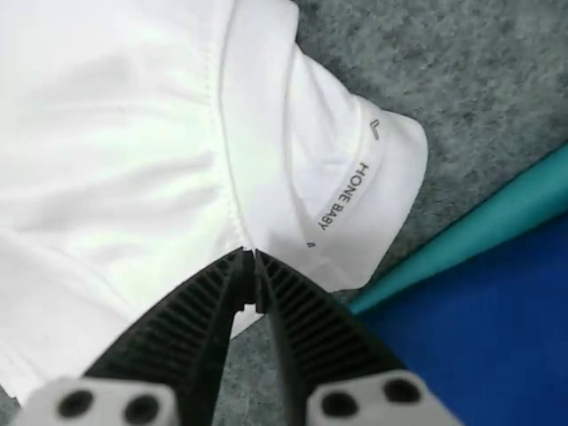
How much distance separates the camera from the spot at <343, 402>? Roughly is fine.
3 inches
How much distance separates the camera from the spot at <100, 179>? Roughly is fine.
5 inches
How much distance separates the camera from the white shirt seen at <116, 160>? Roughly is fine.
5 inches
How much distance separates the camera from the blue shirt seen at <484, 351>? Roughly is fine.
5 inches
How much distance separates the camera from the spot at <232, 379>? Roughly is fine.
8 inches
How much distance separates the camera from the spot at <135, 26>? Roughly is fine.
5 inches
